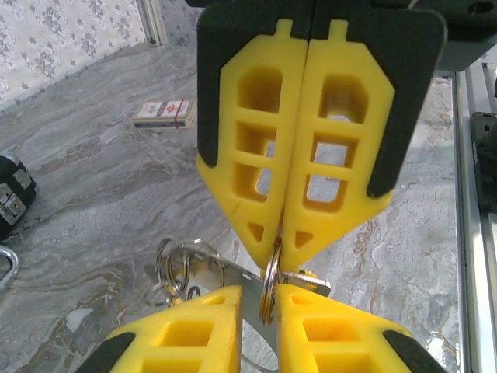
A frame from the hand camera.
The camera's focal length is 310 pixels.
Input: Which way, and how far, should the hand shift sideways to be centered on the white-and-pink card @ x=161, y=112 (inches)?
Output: left: 5.7 in
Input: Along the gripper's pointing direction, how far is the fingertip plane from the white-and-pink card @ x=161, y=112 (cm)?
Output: ~39.9 cm
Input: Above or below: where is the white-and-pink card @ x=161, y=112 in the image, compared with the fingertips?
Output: above
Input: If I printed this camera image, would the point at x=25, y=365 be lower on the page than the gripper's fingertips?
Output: yes
